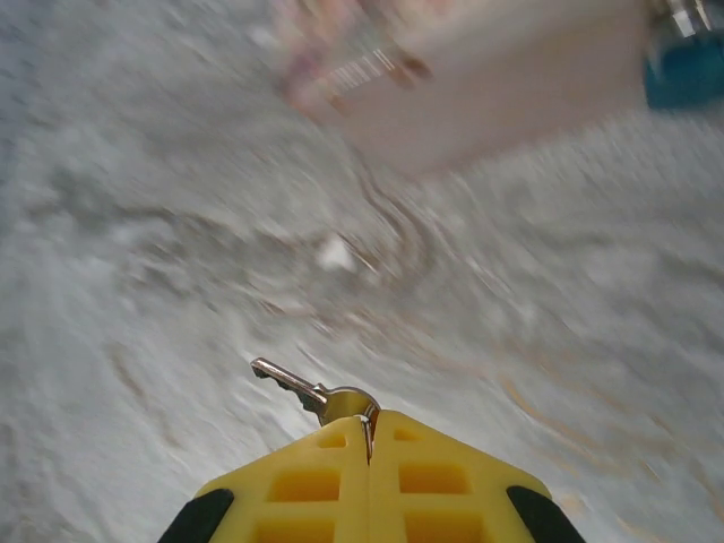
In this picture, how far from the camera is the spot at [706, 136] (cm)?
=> Approx. 15.5 centimetres.
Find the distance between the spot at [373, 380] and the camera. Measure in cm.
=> Approx. 21.2 centimetres.
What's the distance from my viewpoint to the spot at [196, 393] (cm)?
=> Approx. 28.0 centimetres.
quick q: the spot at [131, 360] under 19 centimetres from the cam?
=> No.
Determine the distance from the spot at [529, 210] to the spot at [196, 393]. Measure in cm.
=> Approx. 22.5 centimetres.
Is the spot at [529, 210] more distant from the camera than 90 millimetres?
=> Yes.
